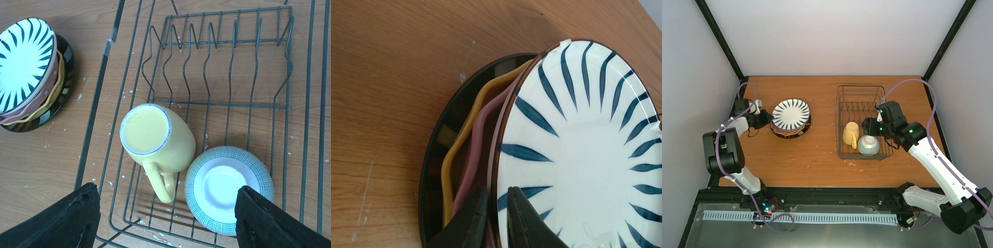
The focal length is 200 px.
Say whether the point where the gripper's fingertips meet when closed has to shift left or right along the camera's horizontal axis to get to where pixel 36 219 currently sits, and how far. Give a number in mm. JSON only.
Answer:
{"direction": "left", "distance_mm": 40}

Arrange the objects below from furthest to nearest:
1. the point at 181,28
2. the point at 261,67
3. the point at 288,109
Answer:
the point at 181,28
the point at 261,67
the point at 288,109

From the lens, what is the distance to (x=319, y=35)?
294 millimetres

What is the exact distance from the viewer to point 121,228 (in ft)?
1.036

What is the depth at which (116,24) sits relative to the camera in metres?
0.277

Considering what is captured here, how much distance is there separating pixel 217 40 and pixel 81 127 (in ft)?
0.956

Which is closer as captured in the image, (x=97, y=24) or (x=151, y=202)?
(x=151, y=202)

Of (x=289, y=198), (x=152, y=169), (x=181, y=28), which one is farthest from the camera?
(x=181, y=28)

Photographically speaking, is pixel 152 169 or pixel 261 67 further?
pixel 261 67

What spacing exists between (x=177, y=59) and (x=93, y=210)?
0.312 meters

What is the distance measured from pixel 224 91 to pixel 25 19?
0.408m

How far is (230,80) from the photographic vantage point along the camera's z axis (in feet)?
0.922

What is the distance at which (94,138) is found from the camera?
369 millimetres

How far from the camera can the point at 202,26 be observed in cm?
35.5

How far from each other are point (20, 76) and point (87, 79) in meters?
0.119

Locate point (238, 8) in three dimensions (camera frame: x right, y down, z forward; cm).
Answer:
(12.5, -19.5, 34.3)

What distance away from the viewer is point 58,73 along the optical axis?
380 millimetres

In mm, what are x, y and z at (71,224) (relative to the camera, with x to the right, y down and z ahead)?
(-32, 35, 69)

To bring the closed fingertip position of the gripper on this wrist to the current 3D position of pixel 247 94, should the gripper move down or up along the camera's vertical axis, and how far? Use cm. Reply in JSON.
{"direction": "up", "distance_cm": 7.5}

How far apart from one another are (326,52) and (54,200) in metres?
0.500

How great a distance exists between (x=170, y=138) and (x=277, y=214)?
14.1cm

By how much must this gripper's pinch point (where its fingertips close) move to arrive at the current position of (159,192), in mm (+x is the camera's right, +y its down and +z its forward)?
(-8, 45, 129)

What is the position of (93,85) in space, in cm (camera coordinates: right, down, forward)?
(-14.1, -7.5, 39.8)

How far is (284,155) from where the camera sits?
0.891 feet

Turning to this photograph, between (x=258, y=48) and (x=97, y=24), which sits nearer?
(x=258, y=48)

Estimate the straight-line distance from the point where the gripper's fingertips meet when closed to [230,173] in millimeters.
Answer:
138

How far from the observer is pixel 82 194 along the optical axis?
0.255 ft
